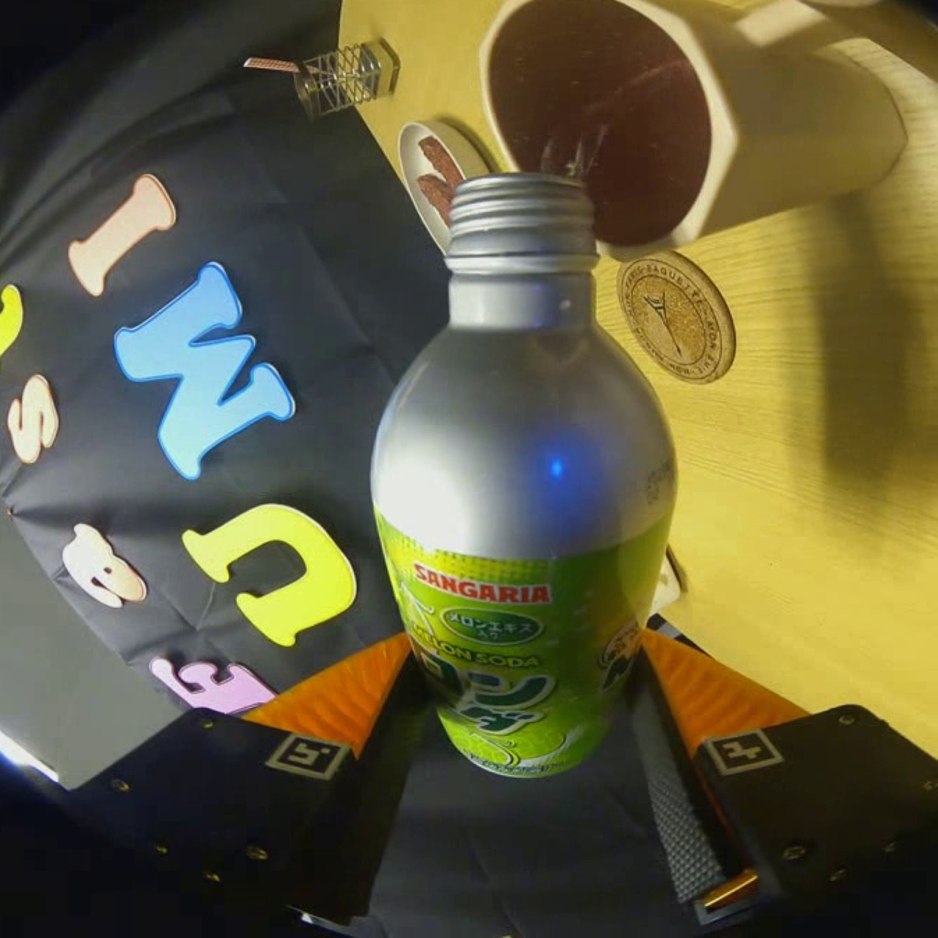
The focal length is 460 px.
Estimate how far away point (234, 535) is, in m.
0.670
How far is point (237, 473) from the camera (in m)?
0.648
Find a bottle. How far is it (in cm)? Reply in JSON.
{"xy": [523, 452], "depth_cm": 7.4}
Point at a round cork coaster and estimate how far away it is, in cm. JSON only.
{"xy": [678, 315], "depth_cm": 27.7}
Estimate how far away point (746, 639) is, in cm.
48.9
